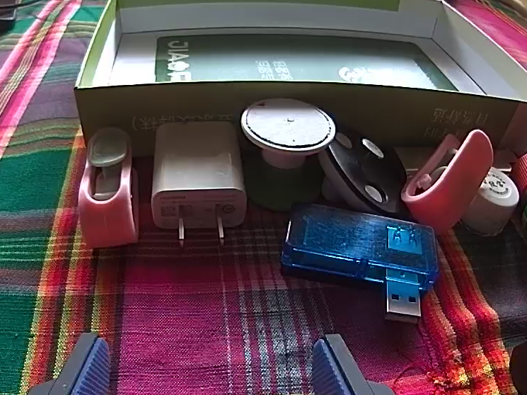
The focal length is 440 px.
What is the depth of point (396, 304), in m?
0.127
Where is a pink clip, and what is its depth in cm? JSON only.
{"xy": [109, 194], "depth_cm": 14.6}
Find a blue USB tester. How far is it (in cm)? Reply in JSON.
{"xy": [360, 247], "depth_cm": 13.7}
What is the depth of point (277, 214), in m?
0.164
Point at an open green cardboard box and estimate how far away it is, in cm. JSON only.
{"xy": [175, 107], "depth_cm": 16.8}
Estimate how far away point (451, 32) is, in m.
0.259
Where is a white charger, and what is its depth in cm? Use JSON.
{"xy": [199, 176], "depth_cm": 15.1}
